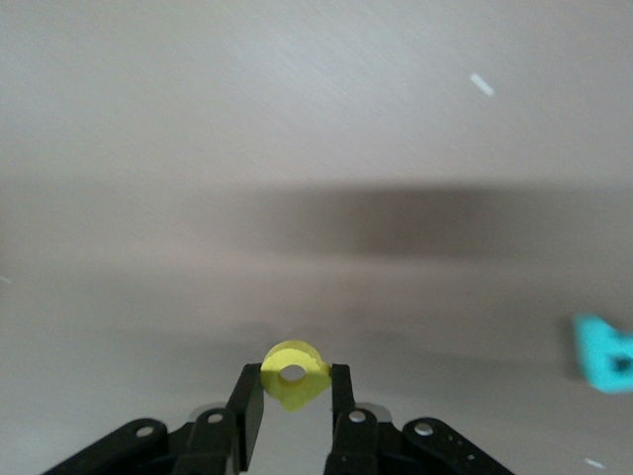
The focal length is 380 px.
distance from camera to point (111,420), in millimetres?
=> Seen from the camera, point (111,420) lies at a depth of 216 mm.
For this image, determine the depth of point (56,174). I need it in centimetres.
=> The distance between the lens and point (56,174) is 18.1 cm.
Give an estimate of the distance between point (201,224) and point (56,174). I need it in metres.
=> The actual distance between point (201,224) and point (56,174) is close to 0.075 m.
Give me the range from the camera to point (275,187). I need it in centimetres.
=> Point (275,187) is at a depth of 16.5 cm.
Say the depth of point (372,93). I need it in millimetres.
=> The depth of point (372,93) is 149 mm.
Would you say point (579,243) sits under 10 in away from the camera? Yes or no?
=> Yes
